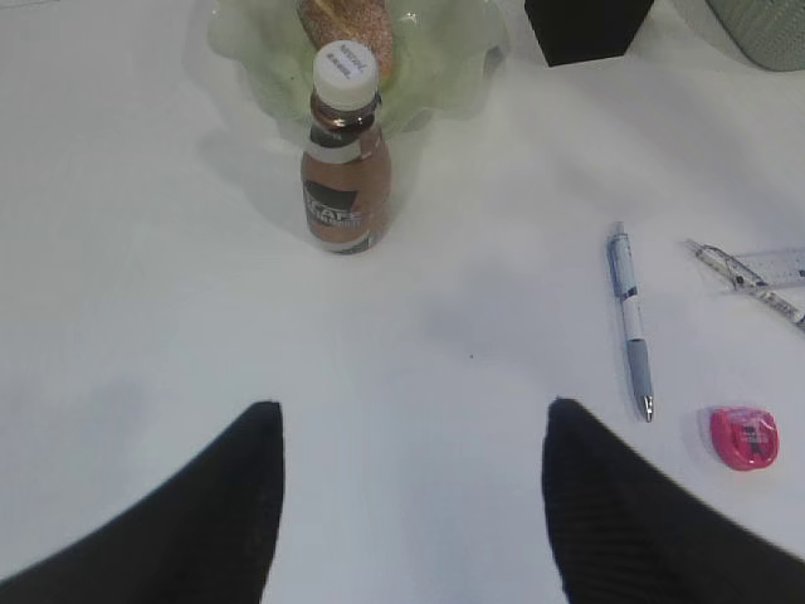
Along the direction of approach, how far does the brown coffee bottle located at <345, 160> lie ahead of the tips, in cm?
24.6 cm
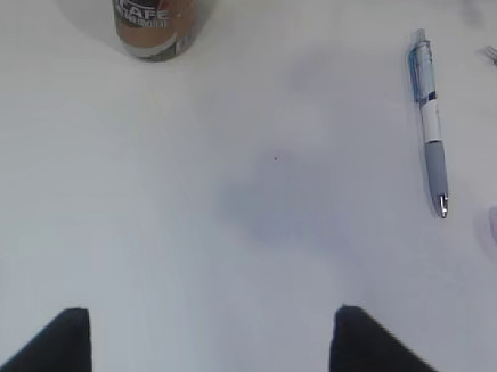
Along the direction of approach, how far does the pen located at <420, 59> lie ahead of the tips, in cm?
33.2 cm
